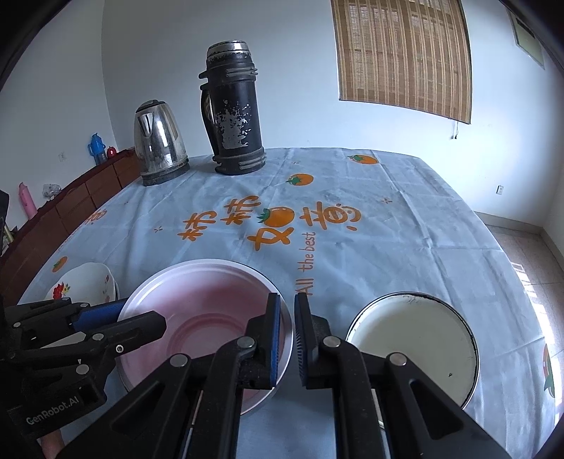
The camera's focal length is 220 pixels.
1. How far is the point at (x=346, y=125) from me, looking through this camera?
approximately 4.8 ft
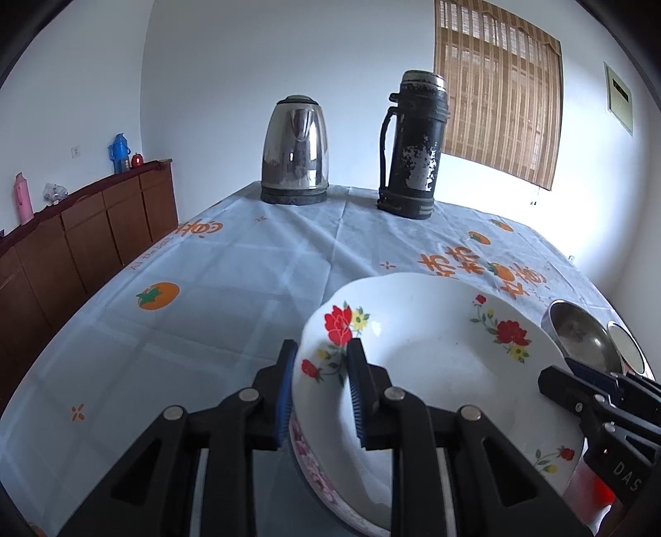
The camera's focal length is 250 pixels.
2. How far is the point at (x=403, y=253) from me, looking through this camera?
approximately 1.2 ft
